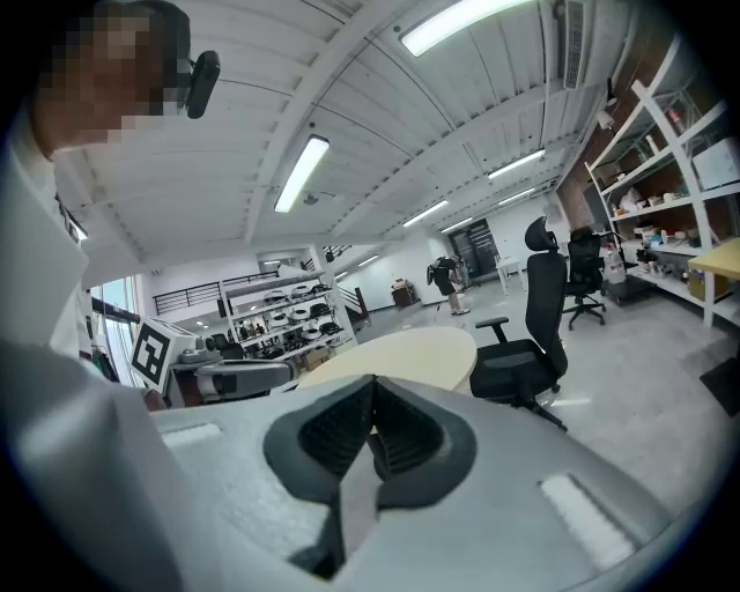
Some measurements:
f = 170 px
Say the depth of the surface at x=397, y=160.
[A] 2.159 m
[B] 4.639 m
[A] 2.159 m
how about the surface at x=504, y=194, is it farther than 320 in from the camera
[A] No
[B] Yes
[A] No
